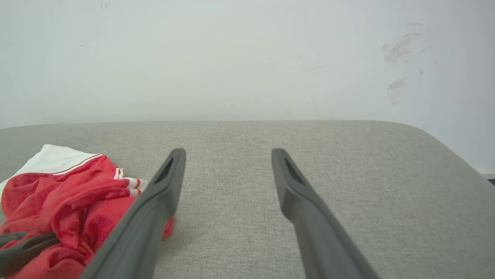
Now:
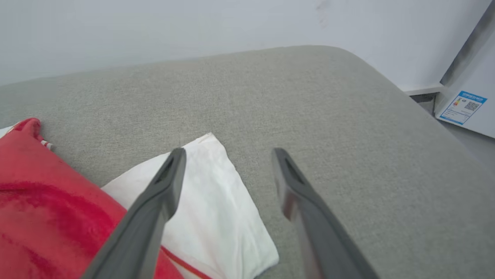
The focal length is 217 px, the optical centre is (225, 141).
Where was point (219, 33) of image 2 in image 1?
[293, 99]
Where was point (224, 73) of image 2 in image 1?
[305, 140]
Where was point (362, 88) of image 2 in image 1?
[443, 171]
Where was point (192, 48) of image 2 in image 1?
[267, 109]
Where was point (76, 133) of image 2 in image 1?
[186, 175]
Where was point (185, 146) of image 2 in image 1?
hidden
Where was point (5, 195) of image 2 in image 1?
hidden
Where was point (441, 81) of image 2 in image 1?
out of view
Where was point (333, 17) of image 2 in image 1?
[404, 95]
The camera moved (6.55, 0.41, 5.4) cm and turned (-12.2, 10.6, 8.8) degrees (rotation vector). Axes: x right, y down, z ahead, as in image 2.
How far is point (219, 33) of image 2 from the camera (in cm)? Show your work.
In image 1: (293, 99)
Lens distortion: small
Without the rotation = (293, 99) rotated by (12.2, -10.6, -8.8) degrees = (243, 43)
Parallax in x = 243 - 219 = 24 px
Pixels from centre = 243 - 225 = 18 px
Depth = (focal length × move right - pixels from centre × move ahead) / parallax = (217 × 6.55 - 18 × 5.4) / 24 = (1421.35 - 97.2) / 24 = 1324.15 / 24 = 55.2 cm
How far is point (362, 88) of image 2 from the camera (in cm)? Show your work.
In image 1: (443, 171)
Lens distortion: too large to triangulate
Depth by eye ≈ 30.5 cm
